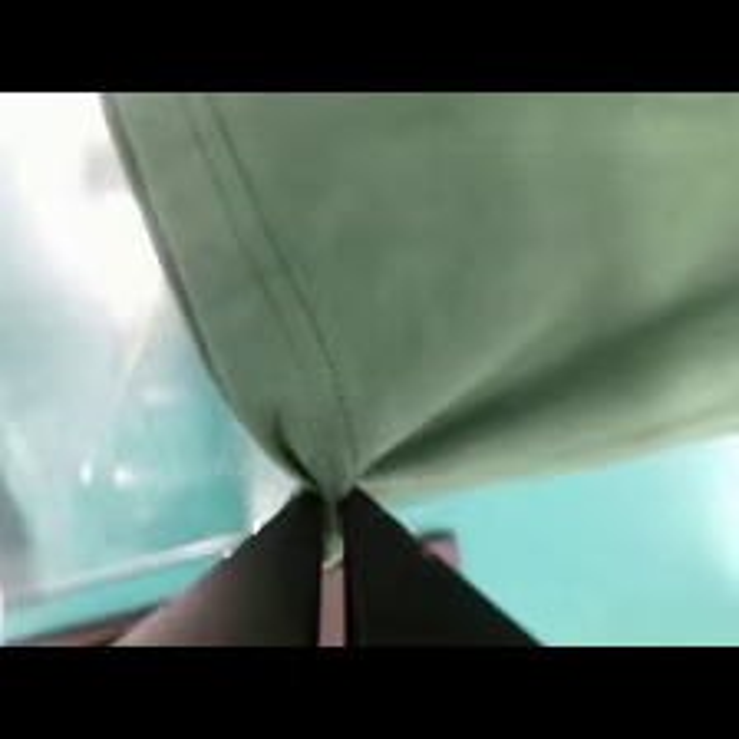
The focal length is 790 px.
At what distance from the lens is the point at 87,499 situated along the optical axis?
29.5 centimetres

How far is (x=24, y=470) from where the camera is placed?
0.937 feet

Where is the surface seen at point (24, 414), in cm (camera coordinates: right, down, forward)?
(-11.1, 1.1, 27.5)

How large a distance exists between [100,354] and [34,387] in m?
0.03

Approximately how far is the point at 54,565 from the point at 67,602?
0.063 feet

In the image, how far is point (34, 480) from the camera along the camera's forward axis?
288mm

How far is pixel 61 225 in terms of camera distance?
0.24m

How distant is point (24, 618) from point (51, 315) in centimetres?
13.5

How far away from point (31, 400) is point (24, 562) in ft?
0.24

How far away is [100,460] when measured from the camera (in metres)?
0.29

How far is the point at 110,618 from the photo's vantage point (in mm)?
324

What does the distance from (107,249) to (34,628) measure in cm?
16.7

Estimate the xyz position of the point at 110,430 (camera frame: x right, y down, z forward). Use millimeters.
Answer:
(-83, 17, 282)

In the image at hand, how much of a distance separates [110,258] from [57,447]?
75mm

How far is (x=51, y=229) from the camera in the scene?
0.802 feet

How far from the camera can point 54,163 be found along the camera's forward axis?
23.5 cm

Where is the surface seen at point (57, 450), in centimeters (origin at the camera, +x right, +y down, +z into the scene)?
(-10.3, 2.4, 28.3)

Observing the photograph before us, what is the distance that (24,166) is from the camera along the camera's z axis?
0.23 metres
